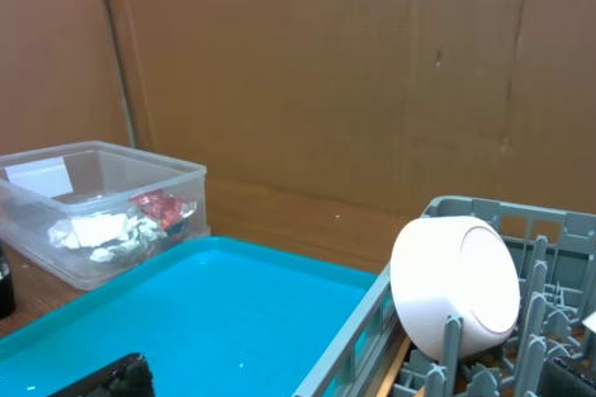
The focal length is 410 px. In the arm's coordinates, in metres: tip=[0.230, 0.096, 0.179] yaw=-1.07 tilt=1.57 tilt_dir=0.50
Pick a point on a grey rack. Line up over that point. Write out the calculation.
Grey rack: pixel (571, 270)
Going straight down, the gripper lands: below the picture
Gap right in the picture ≈ 0.241 m
Gap up in the picture ≈ 0.311 m
Picture right, in the arm's axes = (cos(yaw), sin(yaw)) = (cos(-1.07), sin(-1.07)) = (0.480, -0.877)
Picture up, in the arm's axes = (-sin(yaw), cos(yaw)) = (0.877, 0.480)
Move = gap right × picture right + gap up × picture up = 0.241 × (0.480, -0.877) + 0.311 × (0.877, 0.480) = (0.388, -0.062) m
Target = tip + move = (0.230, 0.096) + (0.388, -0.062) = (0.618, 0.034) m
Distance to move = √(0.388² + (-0.062)²) = 0.393 m
Already lined up (within 0.02 m)? 0.393 ≥ 0.02, so no
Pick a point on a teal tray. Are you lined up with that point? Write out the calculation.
Teal tray: pixel (230, 310)
Going straight down, the gripper lands: below the picture
Gap right in the picture ≈ -0.123 m
Gap up in the picture ≈ 0.286 m
Picture right, in the arm's axes = (cos(yaw), sin(yaw)) = (cos(-1.07), sin(-1.07)) = (0.480, -0.877)
Picture up, in the arm's axes = (-sin(yaw), cos(yaw)) = (0.877, 0.480)
Move = gap right × picture right + gap up × picture up = -0.123 × (0.480, -0.877) + 0.286 × (0.877, 0.480) = (0.192, 0.245) m
Target = tip + move = (0.230, 0.096) + (0.192, 0.245) = (0.422, 0.341) m
Distance to move = √(0.192² + 0.245²) = 0.311 m
Lined up (within 0.02 m)? 0.311 ≥ 0.02, so no
